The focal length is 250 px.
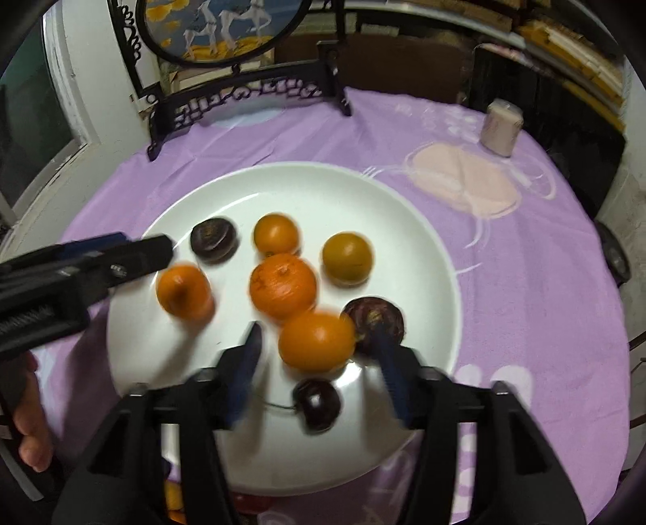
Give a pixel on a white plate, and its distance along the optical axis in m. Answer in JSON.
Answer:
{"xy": [403, 225], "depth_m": 0.184}

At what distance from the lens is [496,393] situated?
60mm

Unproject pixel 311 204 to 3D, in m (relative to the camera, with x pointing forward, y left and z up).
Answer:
(0.220, 0.008, 0.053)

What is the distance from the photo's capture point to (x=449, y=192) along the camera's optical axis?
243 millimetres

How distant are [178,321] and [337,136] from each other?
12.28 inches

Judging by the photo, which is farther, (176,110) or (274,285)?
(176,110)

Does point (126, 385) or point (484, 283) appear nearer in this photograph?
point (126, 385)

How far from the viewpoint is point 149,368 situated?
5.43 inches

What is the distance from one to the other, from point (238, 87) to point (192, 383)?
48.2 cm

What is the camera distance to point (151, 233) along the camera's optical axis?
0.609 feet

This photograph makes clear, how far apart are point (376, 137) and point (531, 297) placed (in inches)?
11.41

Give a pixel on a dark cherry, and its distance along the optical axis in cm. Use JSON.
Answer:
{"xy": [317, 403], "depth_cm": 11.2}

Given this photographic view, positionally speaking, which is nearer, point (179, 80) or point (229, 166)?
point (229, 166)

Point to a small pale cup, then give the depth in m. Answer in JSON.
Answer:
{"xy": [503, 127], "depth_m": 0.264}

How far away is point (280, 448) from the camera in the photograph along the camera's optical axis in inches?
4.51

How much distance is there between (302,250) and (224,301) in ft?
0.240

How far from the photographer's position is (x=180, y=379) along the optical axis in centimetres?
14.1

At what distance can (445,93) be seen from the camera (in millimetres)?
754

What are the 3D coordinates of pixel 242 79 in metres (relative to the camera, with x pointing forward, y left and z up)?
(0.346, 0.143, 0.337)

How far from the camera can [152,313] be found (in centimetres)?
16.7
